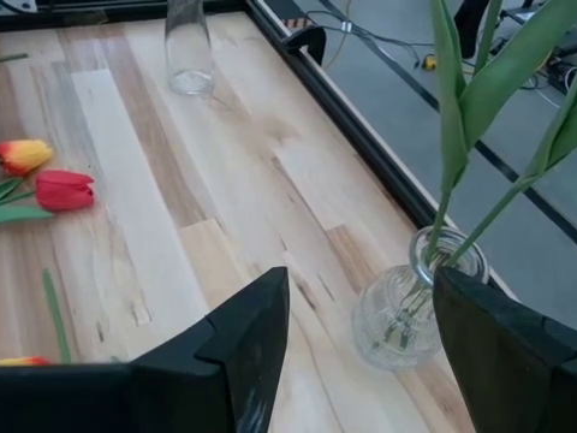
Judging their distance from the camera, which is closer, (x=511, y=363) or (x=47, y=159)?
(x=511, y=363)

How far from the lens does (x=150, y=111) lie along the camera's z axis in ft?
1.545

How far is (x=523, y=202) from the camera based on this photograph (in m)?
1.652

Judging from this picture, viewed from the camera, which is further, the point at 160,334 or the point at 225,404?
the point at 160,334

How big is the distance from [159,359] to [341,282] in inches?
12.17

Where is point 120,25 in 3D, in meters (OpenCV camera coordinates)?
(-0.235, -0.269, 0.570)

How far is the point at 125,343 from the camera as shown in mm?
310

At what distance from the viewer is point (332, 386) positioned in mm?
302

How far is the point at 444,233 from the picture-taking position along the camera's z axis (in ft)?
0.779

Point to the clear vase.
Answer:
[399, 315]

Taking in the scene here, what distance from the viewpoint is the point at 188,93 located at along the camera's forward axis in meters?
0.497

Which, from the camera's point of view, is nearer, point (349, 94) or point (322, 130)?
point (322, 130)

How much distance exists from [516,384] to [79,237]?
372 millimetres

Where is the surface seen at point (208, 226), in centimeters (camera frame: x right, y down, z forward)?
(-7.5, 1.0, 38.2)

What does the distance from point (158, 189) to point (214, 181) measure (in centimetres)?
5.6

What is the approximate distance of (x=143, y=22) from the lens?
582 millimetres

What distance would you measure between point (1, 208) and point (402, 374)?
36.9 centimetres

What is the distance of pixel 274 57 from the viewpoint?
56.8 centimetres
